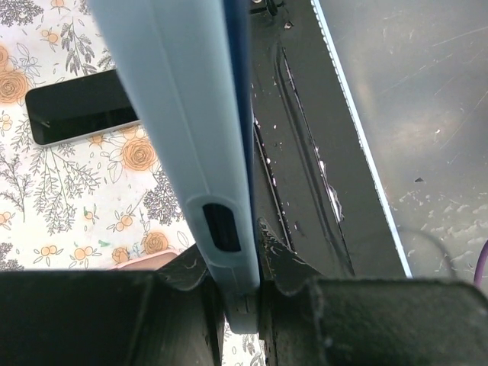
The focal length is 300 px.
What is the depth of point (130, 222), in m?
0.333
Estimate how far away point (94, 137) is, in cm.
34.3
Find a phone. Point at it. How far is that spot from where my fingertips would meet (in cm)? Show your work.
Where the fingertips would meet: at (241, 224), depth ≈ 14.9 cm
Phone: at (81, 107), depth ≈ 33.8 cm
Forward = object depth - fingertip depth = 33.8 - 14.9 = 18.9 cm
Right of the fingertips ≈ -18.5 cm
Down from the fingertips ≈ -11.0 cm
Straight-line distance = √(forward² + right² + down²) = √(18.9² + (-18.5)² + (-11.0)²) = 28.6 cm
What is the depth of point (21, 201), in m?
0.326
